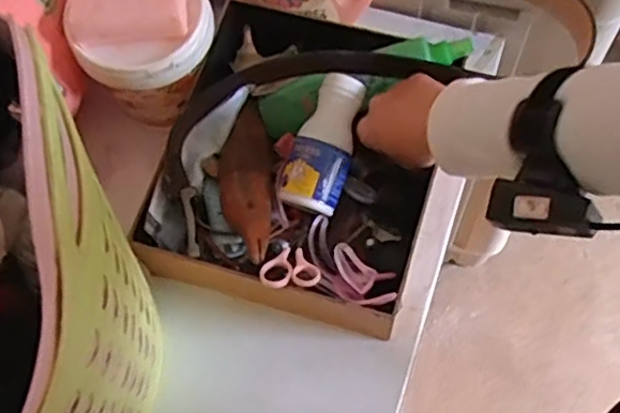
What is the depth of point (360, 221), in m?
0.57
